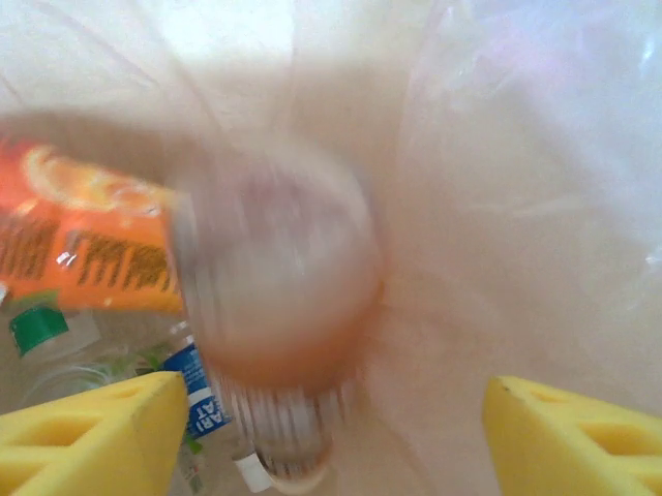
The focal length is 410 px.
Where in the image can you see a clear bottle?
[274,290]

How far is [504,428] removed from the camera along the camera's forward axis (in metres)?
0.084

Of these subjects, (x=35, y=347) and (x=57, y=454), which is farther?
(x=35, y=347)

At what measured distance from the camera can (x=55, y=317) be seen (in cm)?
20.6

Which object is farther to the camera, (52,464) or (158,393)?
(158,393)

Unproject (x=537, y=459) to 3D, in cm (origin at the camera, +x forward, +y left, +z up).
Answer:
(7.1, -3.7, -3.7)

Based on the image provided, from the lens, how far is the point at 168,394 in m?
0.085

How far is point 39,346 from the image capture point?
201mm

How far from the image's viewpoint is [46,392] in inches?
7.79

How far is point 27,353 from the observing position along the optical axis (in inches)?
7.95

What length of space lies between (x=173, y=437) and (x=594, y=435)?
0.083 meters

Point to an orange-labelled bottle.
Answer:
[84, 249]

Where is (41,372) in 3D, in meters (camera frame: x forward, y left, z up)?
(0.200, 0.143, -0.062)

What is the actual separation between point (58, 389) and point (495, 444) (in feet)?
0.664

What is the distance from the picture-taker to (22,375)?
202mm

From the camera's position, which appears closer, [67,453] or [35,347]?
[67,453]

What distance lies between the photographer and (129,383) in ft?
0.272
